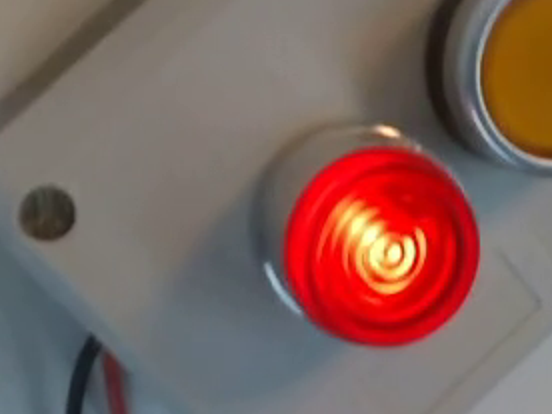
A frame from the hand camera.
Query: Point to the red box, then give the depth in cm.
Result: no red box in this image
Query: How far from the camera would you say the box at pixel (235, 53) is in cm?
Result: 15.3 centimeters
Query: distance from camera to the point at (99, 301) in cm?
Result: 15.5 centimeters
